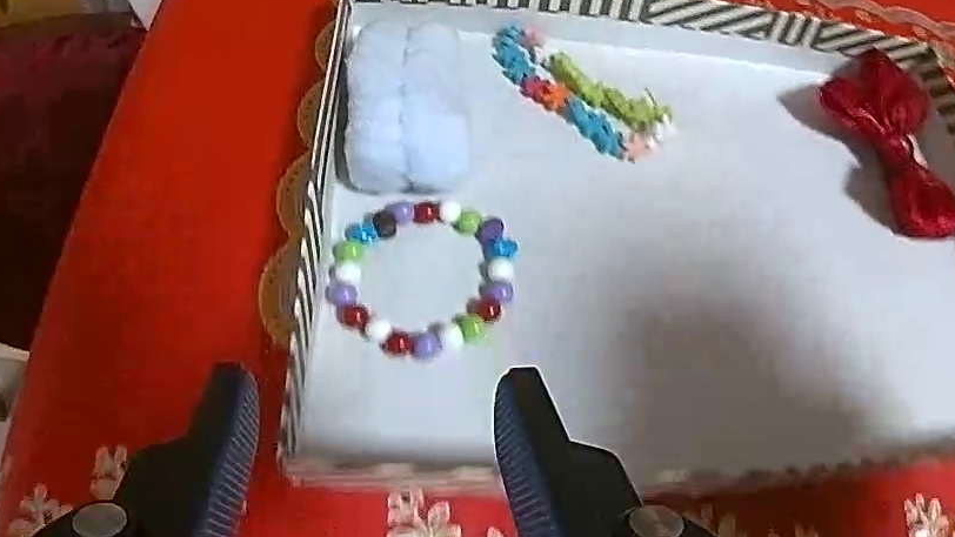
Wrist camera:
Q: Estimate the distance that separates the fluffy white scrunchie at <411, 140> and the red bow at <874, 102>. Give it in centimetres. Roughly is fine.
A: Somewhere around 25 cm.
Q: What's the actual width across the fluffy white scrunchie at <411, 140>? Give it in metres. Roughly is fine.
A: Looks like 0.04 m.
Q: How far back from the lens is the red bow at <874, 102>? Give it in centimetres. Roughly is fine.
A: Depth: 30 cm.
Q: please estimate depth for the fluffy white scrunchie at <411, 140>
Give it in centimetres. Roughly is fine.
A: The fluffy white scrunchie at <411, 140> sits about 27 cm away.
